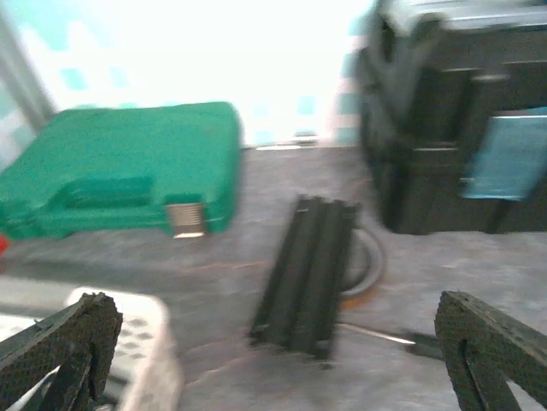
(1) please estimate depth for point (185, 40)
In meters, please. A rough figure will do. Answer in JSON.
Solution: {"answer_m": 0.39}
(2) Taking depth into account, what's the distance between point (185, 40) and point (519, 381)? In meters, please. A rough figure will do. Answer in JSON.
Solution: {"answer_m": 0.44}
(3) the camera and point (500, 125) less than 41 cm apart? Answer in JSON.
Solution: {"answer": true}
